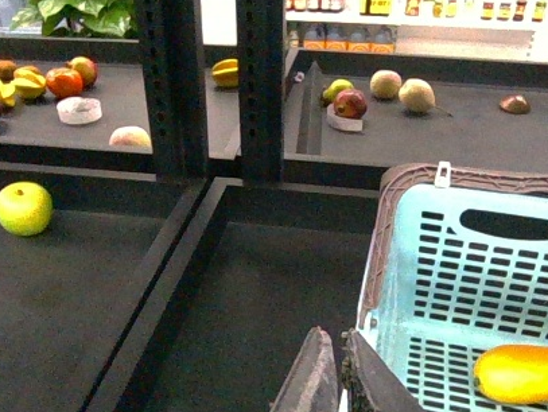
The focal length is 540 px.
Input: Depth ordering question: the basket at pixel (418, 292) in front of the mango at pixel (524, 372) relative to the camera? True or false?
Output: false
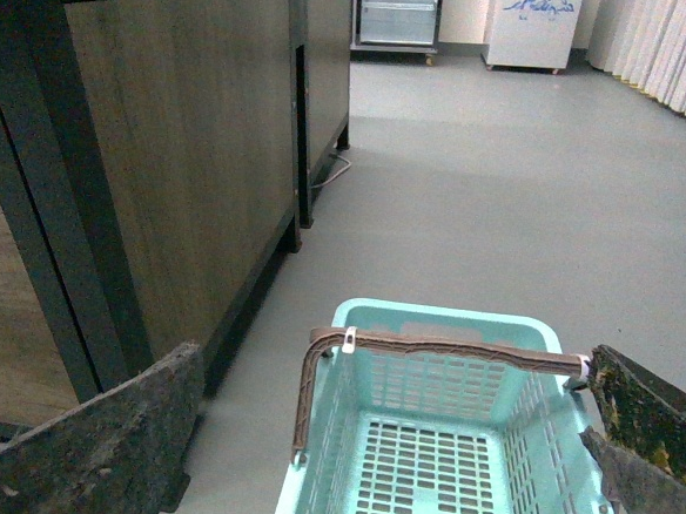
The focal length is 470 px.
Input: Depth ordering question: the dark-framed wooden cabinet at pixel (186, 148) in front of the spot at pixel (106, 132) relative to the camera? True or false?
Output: false
